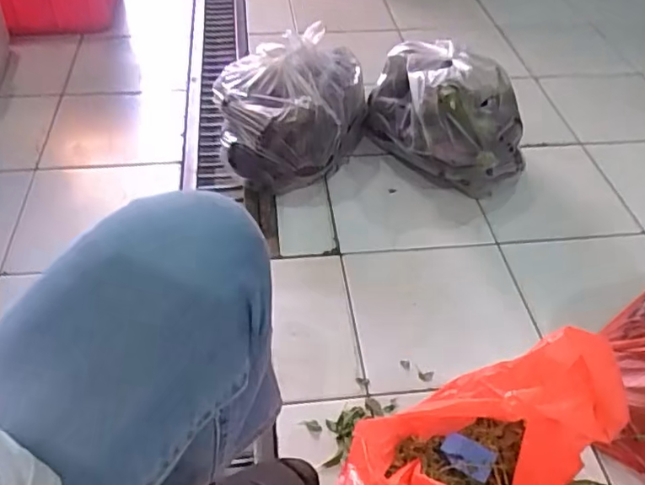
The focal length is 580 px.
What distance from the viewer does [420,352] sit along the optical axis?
104.2 centimetres

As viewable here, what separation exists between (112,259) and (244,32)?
1574mm

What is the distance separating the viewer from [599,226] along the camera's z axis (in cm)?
114.6

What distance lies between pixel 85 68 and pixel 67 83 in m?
0.078

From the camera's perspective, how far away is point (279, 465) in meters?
0.751

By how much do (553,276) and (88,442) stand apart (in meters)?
0.956

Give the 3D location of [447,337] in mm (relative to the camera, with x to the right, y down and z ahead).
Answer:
(226, 173, 1047)

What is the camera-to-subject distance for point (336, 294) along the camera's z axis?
3.185 ft

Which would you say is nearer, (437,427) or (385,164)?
(437,427)

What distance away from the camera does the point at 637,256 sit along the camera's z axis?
1.099 m

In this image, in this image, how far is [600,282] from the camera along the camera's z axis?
3.556ft

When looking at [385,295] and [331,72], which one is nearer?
[385,295]

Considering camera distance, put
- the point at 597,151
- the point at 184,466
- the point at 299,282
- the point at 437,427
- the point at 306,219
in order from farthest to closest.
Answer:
the point at 597,151, the point at 306,219, the point at 299,282, the point at 437,427, the point at 184,466

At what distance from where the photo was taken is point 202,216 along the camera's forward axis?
0.368m

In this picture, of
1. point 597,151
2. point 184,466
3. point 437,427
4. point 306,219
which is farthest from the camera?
point 597,151

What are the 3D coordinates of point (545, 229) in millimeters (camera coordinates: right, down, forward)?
(433, -24, 1139)

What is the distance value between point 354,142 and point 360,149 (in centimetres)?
3.3

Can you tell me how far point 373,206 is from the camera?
1.198 m

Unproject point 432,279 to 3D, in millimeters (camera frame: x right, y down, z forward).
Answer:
(205, 70, 1091)

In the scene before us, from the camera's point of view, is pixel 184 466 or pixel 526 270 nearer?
pixel 184 466

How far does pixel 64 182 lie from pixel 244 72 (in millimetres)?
449

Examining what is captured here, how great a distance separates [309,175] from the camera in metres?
1.165

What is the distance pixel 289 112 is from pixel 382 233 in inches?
11.46
